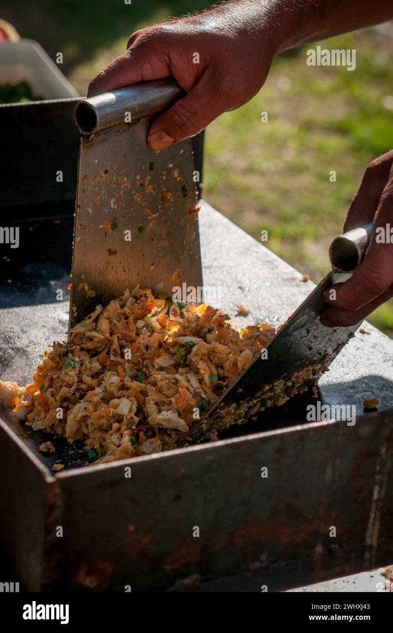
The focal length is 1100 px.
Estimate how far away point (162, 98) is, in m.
0.944
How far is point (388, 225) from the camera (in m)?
0.815
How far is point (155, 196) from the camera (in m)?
0.992
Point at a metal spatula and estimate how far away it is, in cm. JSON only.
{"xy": [131, 201], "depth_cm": 97.0}
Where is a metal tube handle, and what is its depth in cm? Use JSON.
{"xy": [125, 104], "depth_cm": 90.7}
